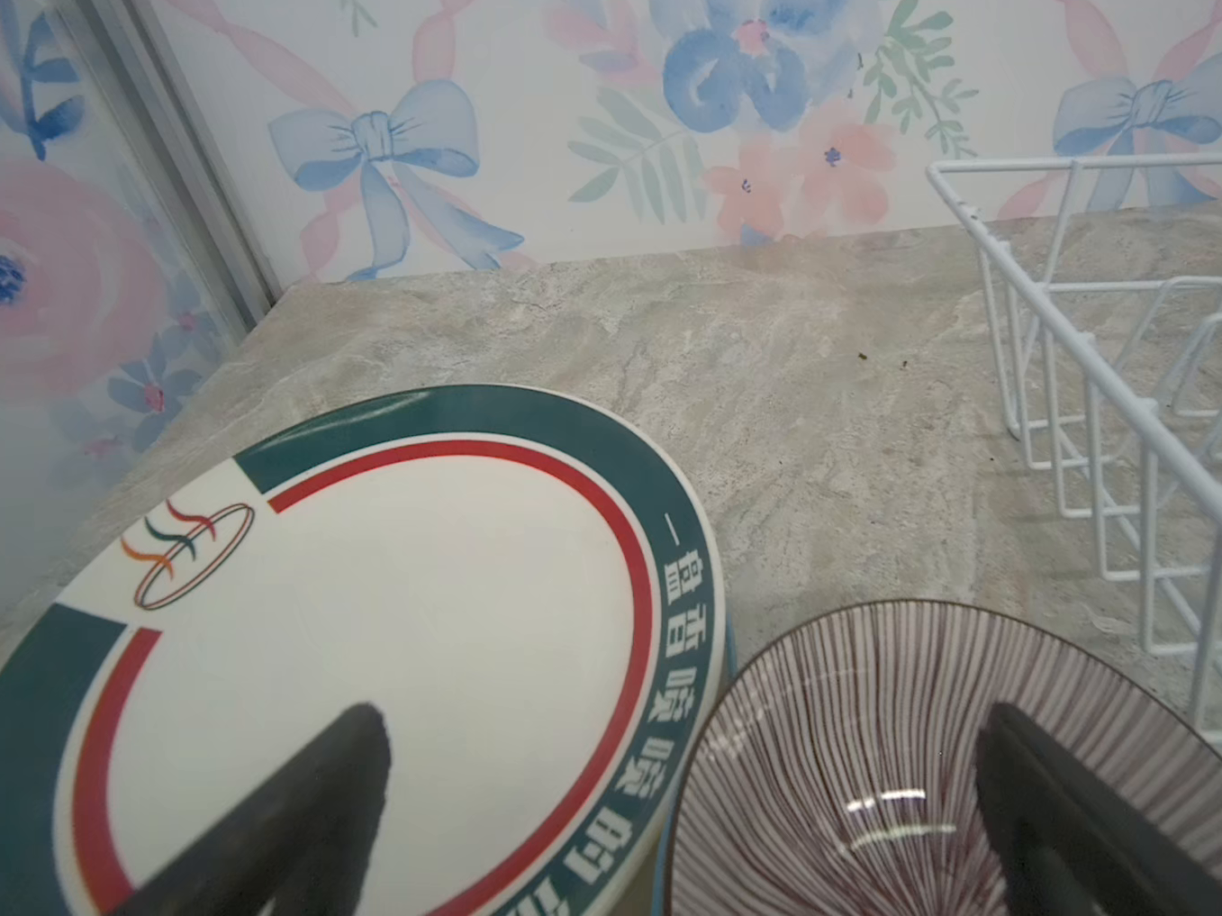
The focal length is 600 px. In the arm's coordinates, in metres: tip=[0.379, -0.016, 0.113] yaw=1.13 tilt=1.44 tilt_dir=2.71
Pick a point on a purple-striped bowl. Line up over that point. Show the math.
Purple-striped bowl: at (826, 816)
Where the gripper would land: (694, 855)
Offset right in the image ~ 0.031 m
Offset up in the image ~ 0.018 m
Image right, in the arm's axes = (cos(yaw), sin(yaw)) = (cos(1.13), sin(1.13)) = (0.427, 0.904)
Image up, in the arm's axes = (-sin(yaw), cos(yaw)) = (-0.904, 0.427)
Move = offset right * image right + offset up * image up = 0.031 * (0.427, 0.904) + 0.018 * (-0.904, 0.427) = (-0.003, 0.036) m
Goal = tip + move = (0.379, -0.016) + (-0.003, 0.036) = (0.376, 0.020) m
Length of the move = sqrt((-0.003)**2 + 0.036**2) = 0.036 m
Lined up before the move (within 0.02 m)? 0.036 >= 0.02, so no
